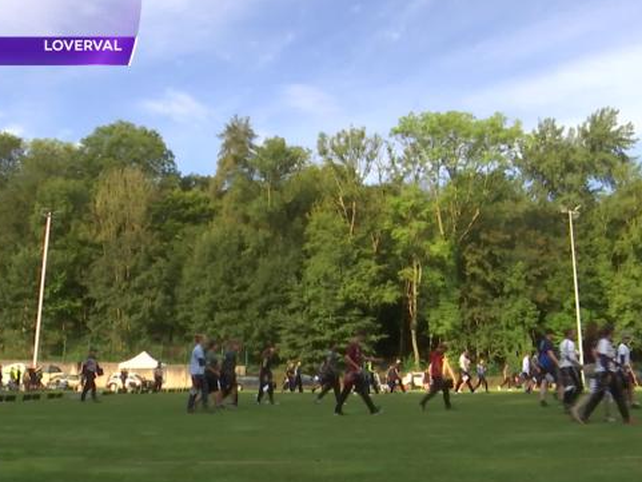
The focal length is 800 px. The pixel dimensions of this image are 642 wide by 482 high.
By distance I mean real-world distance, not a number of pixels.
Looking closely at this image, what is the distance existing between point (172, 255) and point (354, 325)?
18808mm

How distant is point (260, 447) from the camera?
1035 cm

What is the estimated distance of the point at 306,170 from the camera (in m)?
68.9

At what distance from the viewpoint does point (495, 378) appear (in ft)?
176

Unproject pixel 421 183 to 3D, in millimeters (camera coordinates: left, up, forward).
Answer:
(-7699, 4413, 60943)

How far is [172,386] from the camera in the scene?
5054cm

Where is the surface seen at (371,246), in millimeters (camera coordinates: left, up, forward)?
(-4061, -427, 63516)

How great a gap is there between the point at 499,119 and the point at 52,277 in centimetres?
3966

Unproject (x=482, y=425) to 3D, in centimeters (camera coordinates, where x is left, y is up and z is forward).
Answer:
(-277, -316, 1357)

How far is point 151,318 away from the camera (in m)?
65.4

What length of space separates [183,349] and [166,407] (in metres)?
40.5

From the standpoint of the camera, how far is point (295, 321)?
6036cm

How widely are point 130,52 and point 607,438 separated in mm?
8532

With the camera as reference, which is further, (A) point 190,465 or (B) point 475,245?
(B) point 475,245

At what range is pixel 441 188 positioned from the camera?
6064cm

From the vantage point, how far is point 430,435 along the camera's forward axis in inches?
463

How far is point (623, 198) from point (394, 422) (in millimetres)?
53325

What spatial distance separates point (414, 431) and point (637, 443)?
3.60 metres

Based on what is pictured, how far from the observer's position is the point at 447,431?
12.4 metres

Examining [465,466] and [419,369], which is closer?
[465,466]

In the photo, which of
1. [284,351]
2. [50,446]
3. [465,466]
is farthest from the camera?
[284,351]

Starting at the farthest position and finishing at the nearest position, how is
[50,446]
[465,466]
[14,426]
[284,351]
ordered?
[284,351]
[14,426]
[50,446]
[465,466]
